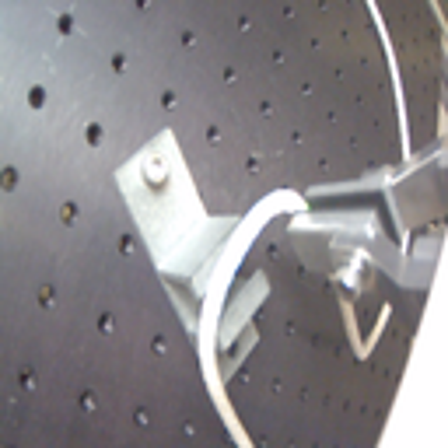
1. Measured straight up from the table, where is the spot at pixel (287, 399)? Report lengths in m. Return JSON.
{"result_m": 0.000}
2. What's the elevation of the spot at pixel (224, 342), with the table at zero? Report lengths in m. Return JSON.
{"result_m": 0.029}
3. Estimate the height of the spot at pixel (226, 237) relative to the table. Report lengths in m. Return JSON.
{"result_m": 0.028}
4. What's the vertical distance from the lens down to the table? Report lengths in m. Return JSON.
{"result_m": 0.139}
